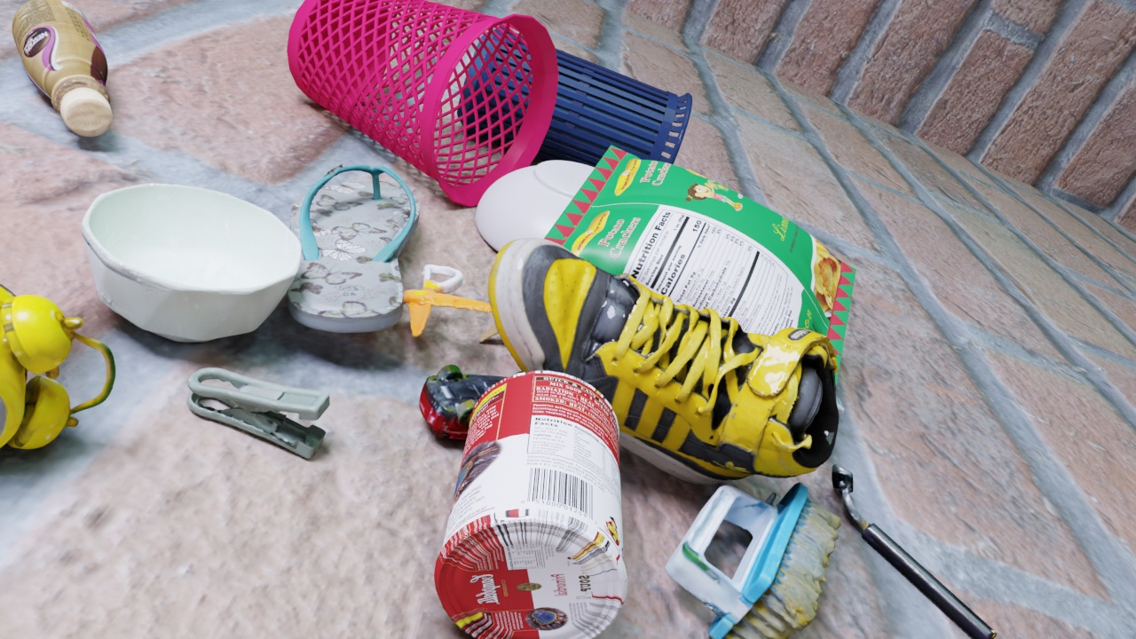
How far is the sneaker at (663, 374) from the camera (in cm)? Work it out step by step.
Opposite edges: (491, 310), (838, 429)
Real size across the view ≈ 21.4 cm
Size in the image = sqrt((838 - 491)^2 + (429 - 310)^2) = 367 px
Focal length ≈ 810 px
Distance = focal length * real size / size in the image = 810 * 21.4 / 367 = 47.2 cm
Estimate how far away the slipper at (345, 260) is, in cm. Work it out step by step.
Opposite edges: (352, 165), (352, 333)
Real size across the view ≈ 12.3 cm
Size in the image = 333 - 165 = 168 px
Distance = focal length * real size / size in the image = 810 * 12.3 / 168 = 59.3 cm
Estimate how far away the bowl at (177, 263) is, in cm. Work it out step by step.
Opposite edges: (88, 260), (301, 260)
Real size across the view ≈ 12.6 cm
Size in the image = 301 - 88 = 213 px
Distance = focal length * real size / size in the image = 810 * 12.6 / 213 = 47.9 cm
